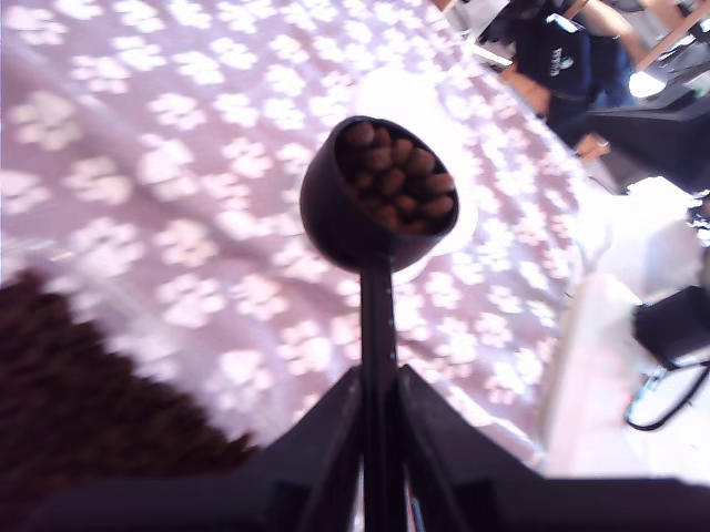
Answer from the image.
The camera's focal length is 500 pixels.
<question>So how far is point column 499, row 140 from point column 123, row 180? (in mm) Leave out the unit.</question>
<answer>422</answer>
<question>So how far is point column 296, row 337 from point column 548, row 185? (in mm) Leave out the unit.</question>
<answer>404</answer>
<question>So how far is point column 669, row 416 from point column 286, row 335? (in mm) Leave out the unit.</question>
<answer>381</answer>
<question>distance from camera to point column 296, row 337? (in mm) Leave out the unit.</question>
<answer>306</answer>
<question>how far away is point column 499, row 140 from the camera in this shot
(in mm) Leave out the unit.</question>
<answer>575</answer>
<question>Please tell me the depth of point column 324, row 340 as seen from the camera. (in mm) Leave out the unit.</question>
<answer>316</answer>
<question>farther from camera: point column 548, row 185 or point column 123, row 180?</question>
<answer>point column 548, row 185</answer>
